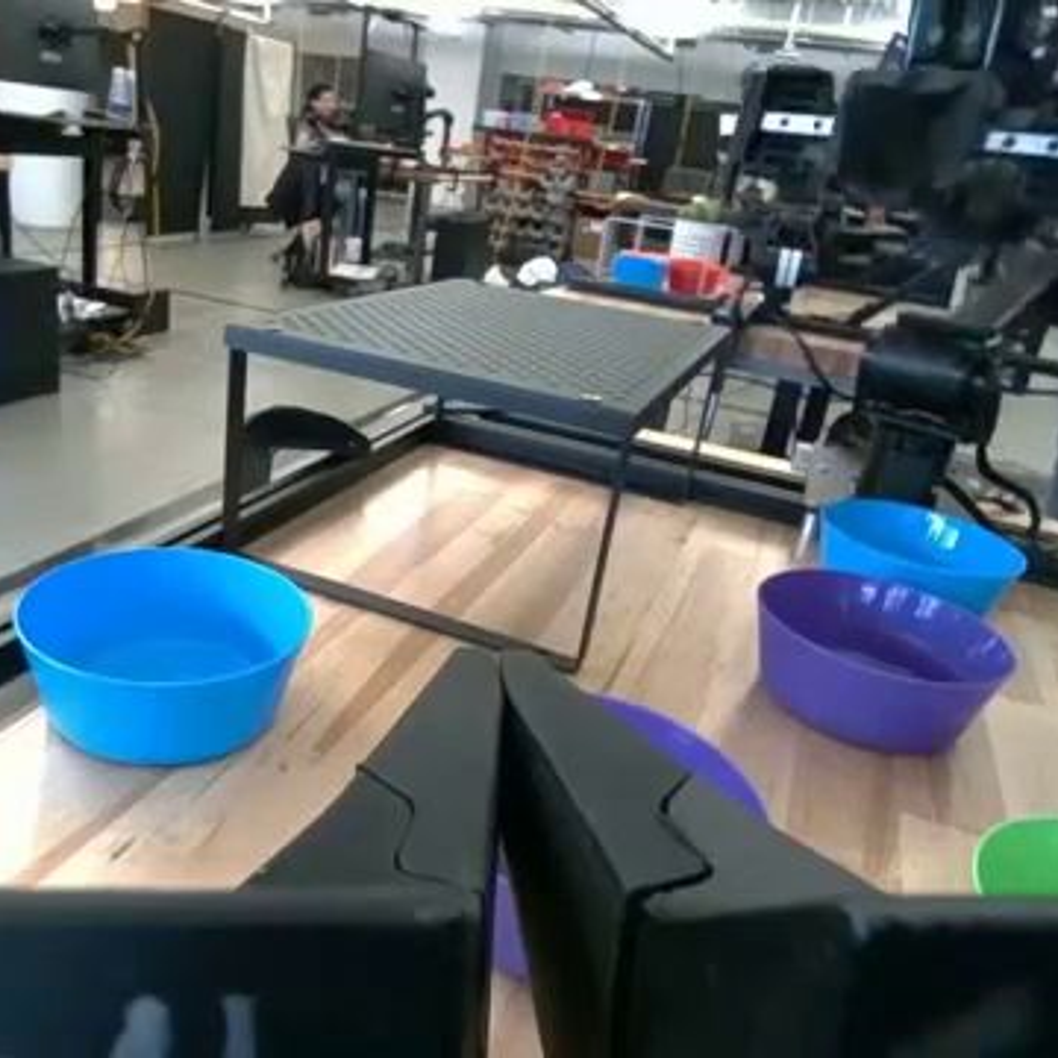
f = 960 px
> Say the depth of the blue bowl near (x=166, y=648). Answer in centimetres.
42.8
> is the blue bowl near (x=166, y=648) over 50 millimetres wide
Yes.
